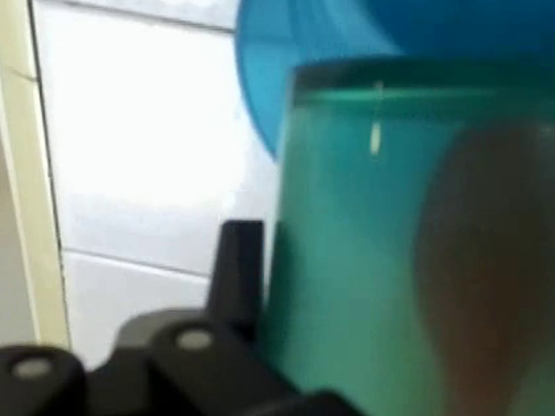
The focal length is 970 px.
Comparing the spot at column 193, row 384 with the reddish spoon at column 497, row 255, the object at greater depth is the reddish spoon at column 497, row 255.
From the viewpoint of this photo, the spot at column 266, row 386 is 11cm away.
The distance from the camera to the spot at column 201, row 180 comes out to 30cm.
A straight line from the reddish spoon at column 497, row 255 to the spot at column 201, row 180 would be 16cm long.
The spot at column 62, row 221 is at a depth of 32cm.
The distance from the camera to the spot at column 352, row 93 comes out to 15cm.
